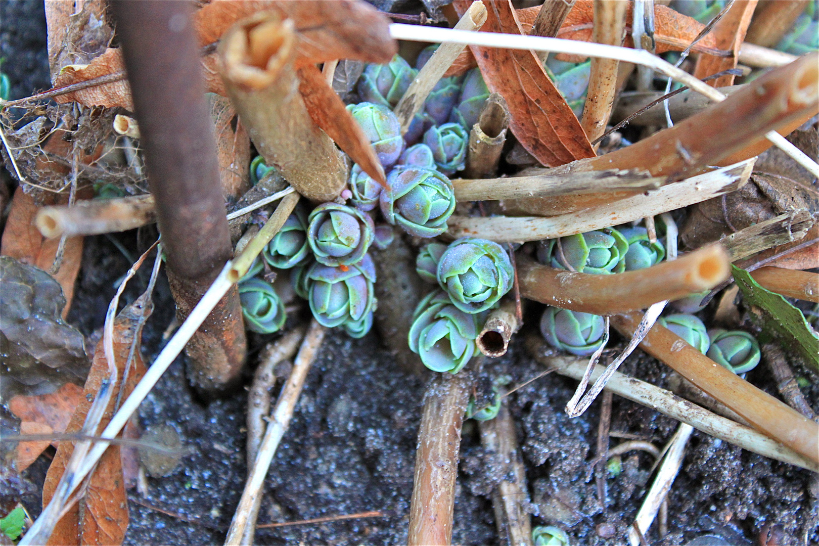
How much distance separates the camera from the orange dried leaf near [337, 121]?
[A] 13.1cm
[B] 8.2cm
A
How much distance separates the camera from the cluster of succulents near [456, 300]?
[A] 24.0cm
[B] 16.1cm
B
How much distance separates the camera from point [27, 339]?
[A] 29.1cm
[B] 53.5cm
[C] 15.8cm
C
How much distance separates the camera from the bamboo-like stalk near [602, 211]?
[A] 15.2cm
[B] 27.4cm
[C] 49.2cm
A
How much distance separates the camera from the tan stalk near [277, 105]?
[A] 8.2cm
[B] 5.9cm
[C] 11.6cm
C
How much distance separates the camera from the green succulent rosette near [586, 252]?
[A] 15.7cm
[B] 7.3cm
A
